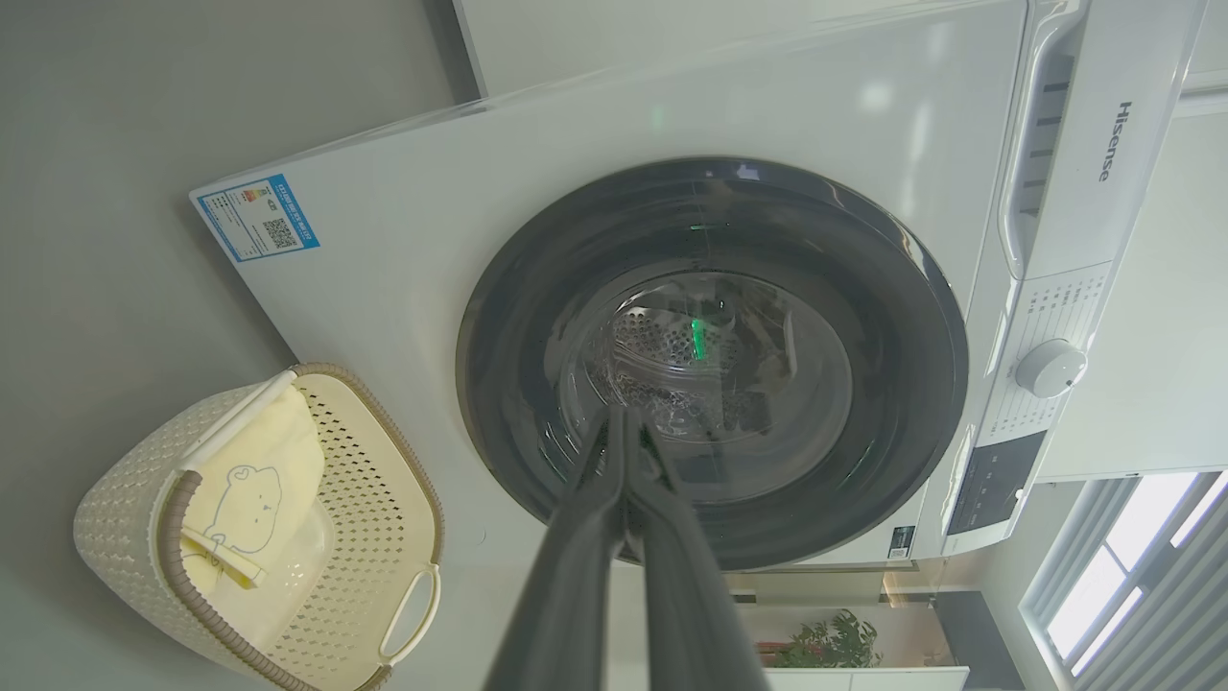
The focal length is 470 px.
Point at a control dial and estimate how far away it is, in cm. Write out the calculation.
Pixel: (1050, 368)
Edges: (1030, 393), (1069, 343)
Size in pixels = √((1069 - 1030)² + (393 - 343)²) = 63 px
Real size ≈ 5.4 cm
Depth = focal length · real size / size in pixels = 470 · 5.4 / 63 = 40.3 cm
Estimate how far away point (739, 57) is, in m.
0.312
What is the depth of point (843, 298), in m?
0.382
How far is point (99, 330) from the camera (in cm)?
37.9
